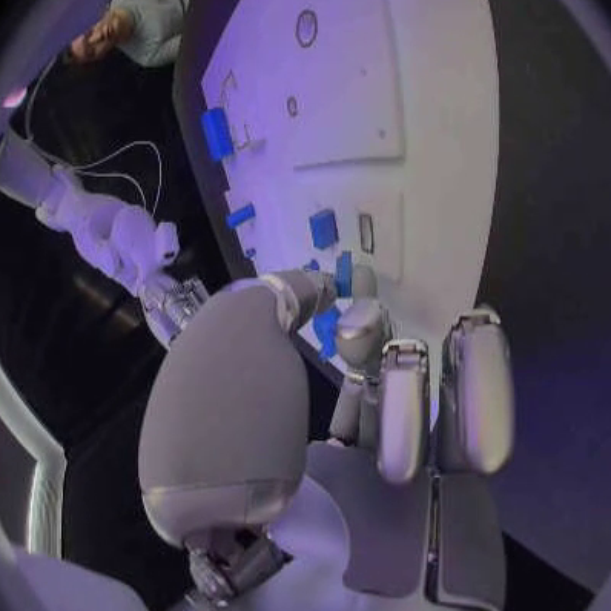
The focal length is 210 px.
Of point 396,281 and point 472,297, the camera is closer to point 472,297.
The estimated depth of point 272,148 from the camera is 188 mm.
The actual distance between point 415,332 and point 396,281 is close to 37 mm.
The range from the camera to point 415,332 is 149 mm.
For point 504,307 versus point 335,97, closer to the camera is point 504,307.
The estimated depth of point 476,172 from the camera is 72 mm.
